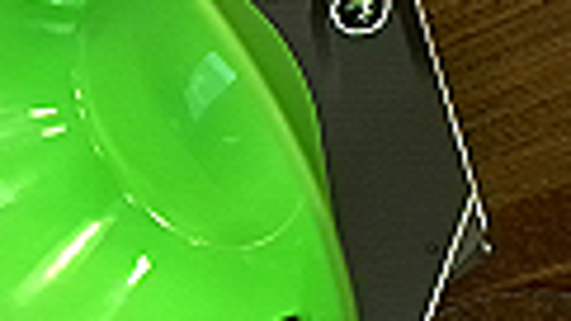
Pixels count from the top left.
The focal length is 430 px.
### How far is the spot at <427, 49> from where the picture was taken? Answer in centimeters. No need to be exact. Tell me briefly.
In this image, the depth of the spot at <427, 49> is roughly 45 cm.

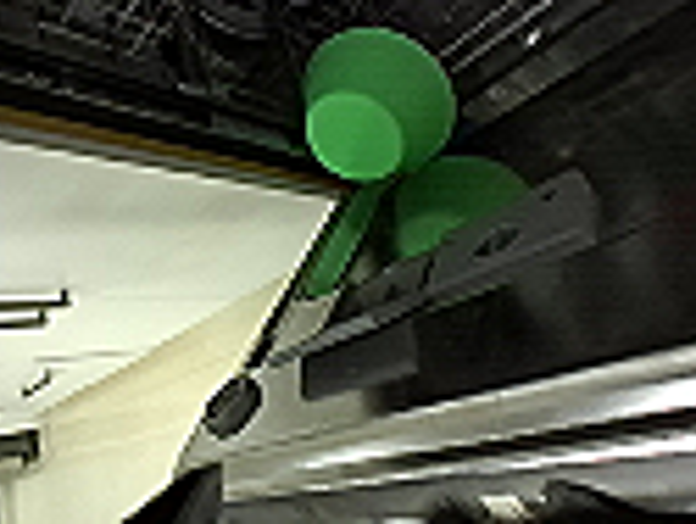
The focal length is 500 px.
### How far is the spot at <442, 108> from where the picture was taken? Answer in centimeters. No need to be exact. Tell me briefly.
In this image, the depth of the spot at <442, 108> is roughly 60 cm.

